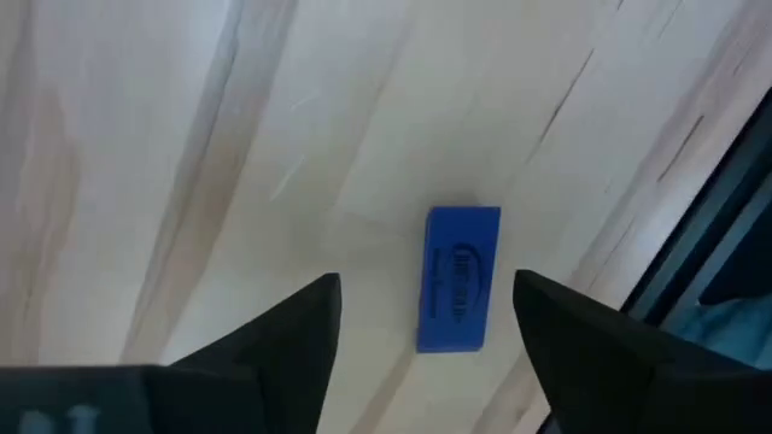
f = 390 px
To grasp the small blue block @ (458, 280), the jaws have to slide right.
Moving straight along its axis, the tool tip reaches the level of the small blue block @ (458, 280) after 0.7 centimeters.
